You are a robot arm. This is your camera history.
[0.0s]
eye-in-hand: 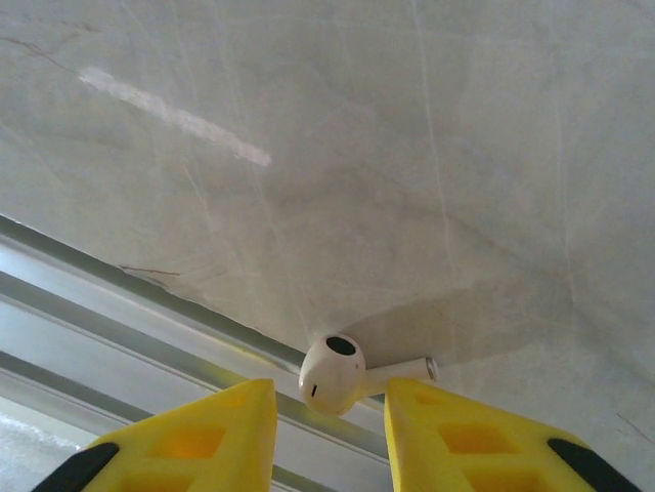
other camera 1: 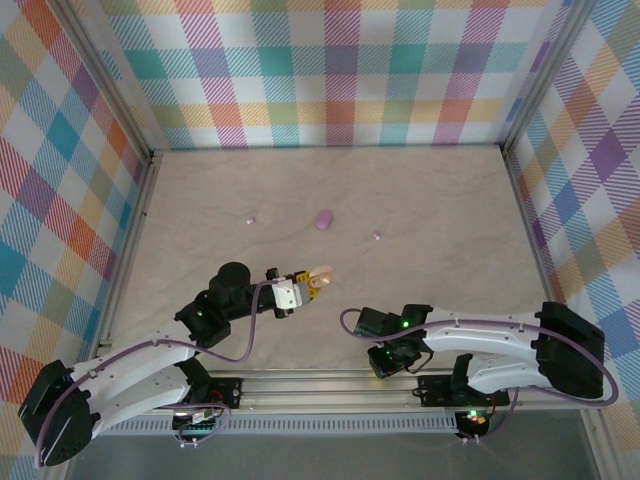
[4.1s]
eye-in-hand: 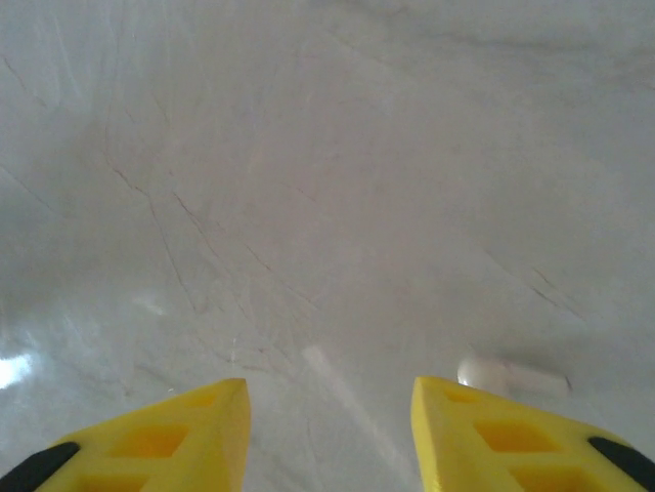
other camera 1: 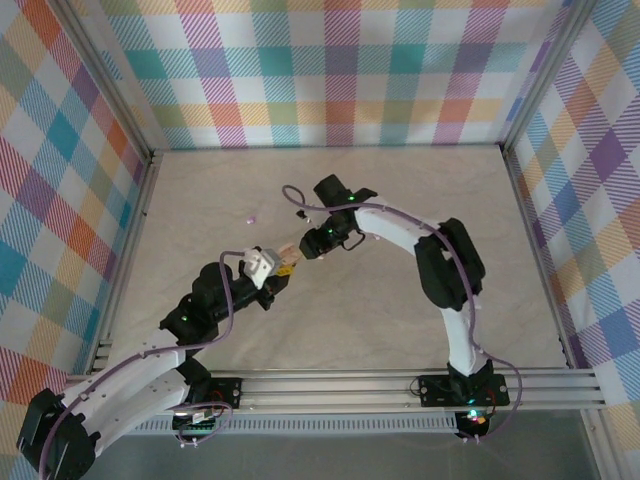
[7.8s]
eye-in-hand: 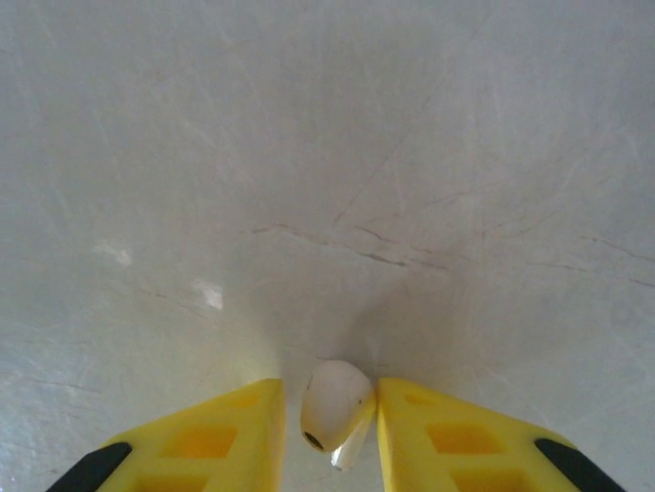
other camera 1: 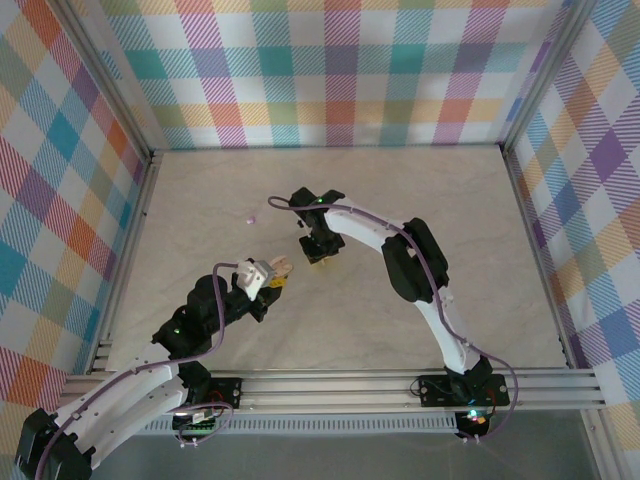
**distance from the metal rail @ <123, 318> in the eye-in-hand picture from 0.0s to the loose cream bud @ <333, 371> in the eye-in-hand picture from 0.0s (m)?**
0.055 m

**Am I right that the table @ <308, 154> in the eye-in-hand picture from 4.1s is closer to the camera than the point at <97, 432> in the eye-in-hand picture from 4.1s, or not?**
no

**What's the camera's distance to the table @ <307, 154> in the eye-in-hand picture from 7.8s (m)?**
0.076 m

